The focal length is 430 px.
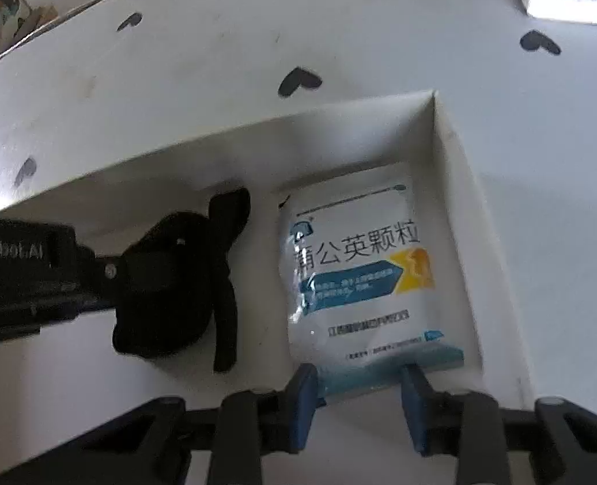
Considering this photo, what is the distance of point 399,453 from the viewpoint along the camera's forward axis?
0.496ft

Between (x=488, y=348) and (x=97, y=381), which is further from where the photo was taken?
(x=97, y=381)

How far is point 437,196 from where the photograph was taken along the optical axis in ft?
0.622

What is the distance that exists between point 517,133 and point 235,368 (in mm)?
183

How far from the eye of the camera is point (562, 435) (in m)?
0.064

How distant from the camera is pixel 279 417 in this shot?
0.094 metres

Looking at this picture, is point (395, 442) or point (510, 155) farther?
point (510, 155)

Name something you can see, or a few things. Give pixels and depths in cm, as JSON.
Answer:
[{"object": "black cloth", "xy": [181, 283], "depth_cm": 18.5}]

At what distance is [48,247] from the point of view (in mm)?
109

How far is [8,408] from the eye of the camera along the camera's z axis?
0.684 ft

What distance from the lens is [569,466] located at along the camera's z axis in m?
0.053

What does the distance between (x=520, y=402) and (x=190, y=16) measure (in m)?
0.361

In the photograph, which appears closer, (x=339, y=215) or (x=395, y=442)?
(x=395, y=442)

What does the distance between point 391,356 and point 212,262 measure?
8.8cm

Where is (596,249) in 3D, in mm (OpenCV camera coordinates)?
(136, 1, 163)

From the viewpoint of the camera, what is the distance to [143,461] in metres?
0.064

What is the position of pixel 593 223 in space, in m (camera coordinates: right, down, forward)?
(0.138, -0.011, 0.169)

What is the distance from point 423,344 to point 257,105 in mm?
172
